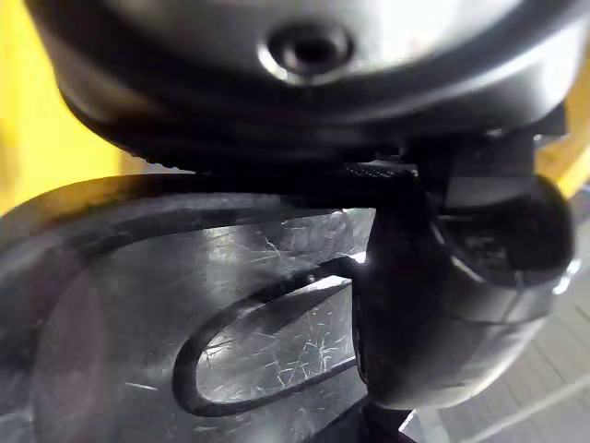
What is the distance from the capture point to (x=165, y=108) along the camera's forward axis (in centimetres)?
4.7

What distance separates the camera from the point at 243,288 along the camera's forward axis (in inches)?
3.52

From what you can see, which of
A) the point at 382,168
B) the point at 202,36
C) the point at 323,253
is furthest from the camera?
the point at 323,253

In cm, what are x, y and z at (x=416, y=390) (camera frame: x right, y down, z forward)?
(3.0, 4.2, 7.5)

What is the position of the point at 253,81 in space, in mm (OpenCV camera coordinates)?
(-8, -24, 42)

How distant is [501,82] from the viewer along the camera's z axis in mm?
41

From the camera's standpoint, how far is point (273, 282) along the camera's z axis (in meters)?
0.09

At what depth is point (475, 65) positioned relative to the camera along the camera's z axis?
0.04m

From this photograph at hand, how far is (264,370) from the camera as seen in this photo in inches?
4.24

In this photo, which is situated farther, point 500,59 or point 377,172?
point 377,172

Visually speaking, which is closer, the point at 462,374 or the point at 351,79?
the point at 351,79

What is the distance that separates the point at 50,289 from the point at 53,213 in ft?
0.06

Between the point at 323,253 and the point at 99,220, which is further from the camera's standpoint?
the point at 323,253

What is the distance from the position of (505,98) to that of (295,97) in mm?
33

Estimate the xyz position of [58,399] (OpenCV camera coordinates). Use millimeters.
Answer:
(-64, 42, 70)

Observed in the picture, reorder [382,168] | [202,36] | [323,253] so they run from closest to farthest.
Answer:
[202,36], [382,168], [323,253]

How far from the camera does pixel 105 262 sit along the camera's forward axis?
64 mm

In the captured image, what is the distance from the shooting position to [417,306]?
63mm

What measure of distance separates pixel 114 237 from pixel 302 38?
55 millimetres

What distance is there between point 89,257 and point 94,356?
32 mm

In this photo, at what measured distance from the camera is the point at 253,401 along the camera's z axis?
112 mm

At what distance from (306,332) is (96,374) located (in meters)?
0.07

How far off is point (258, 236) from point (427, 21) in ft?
0.20
